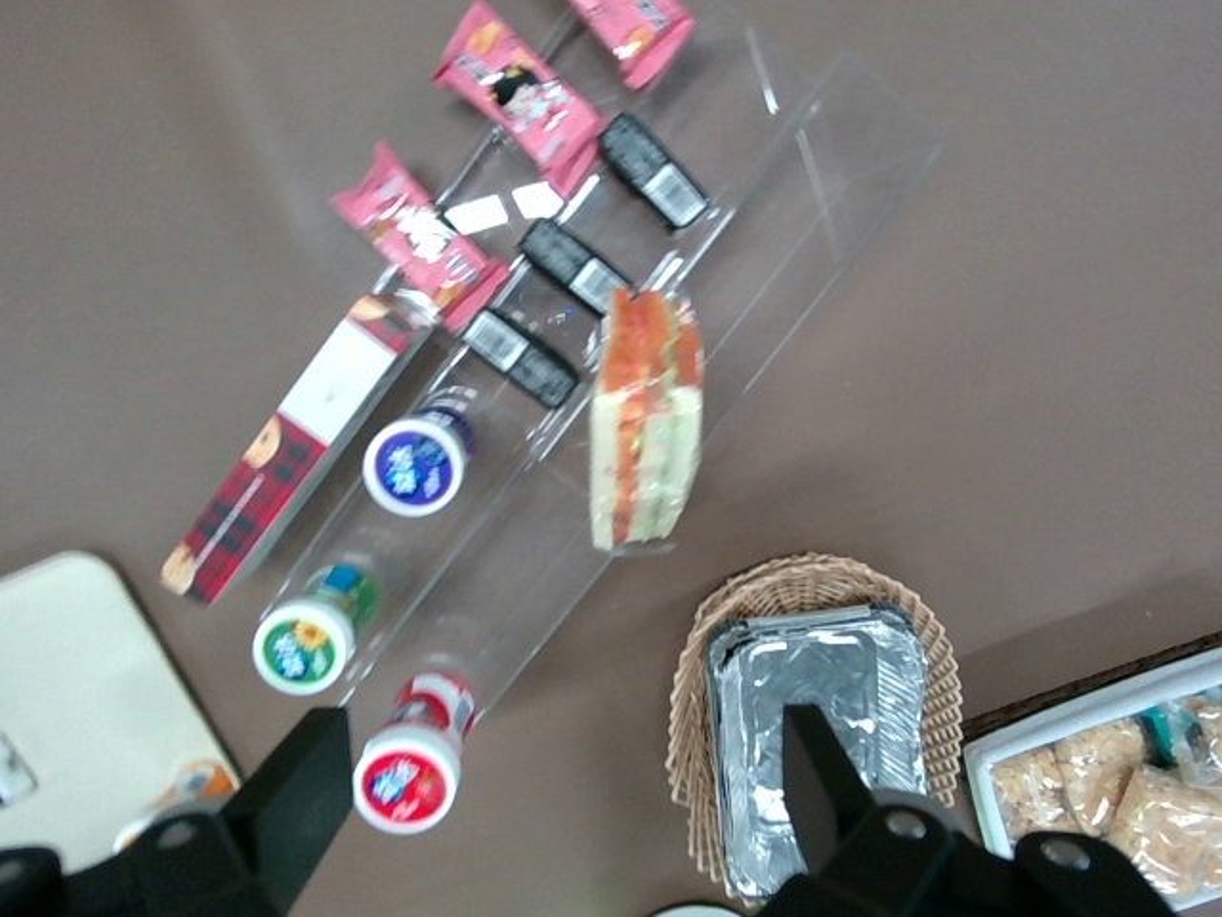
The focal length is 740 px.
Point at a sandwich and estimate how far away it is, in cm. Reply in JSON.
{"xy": [642, 423], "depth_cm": 33.9}
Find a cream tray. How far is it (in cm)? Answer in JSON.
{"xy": [58, 686], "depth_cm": 61.5}
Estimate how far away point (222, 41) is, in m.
0.529
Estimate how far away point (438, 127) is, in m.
0.545
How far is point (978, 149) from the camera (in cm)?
56.0
